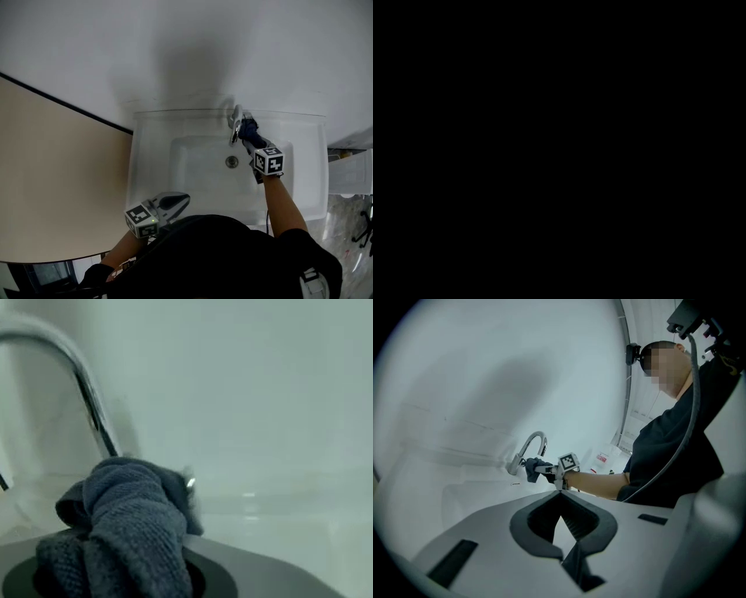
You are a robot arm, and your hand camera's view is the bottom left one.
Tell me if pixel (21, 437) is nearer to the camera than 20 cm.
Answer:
Nope.
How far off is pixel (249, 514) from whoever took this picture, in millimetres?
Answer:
219 mm.
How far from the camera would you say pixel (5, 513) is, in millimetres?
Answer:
249 mm.
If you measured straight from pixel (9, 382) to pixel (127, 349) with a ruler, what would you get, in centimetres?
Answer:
33.9 cm.
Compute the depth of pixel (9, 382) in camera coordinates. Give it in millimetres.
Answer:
229 mm.
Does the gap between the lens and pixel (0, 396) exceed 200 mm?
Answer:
Yep.
